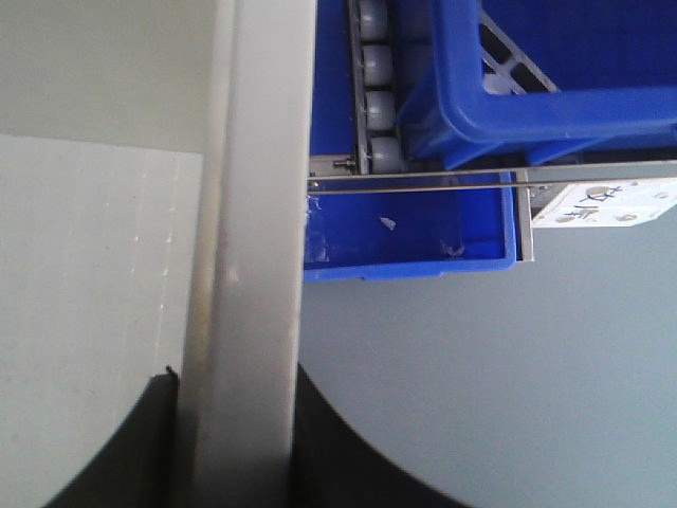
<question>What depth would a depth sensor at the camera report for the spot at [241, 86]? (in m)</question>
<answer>0.079 metres</answer>
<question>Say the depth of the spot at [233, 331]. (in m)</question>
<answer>0.078 metres</answer>
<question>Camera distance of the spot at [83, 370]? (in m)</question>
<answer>0.292 metres</answer>
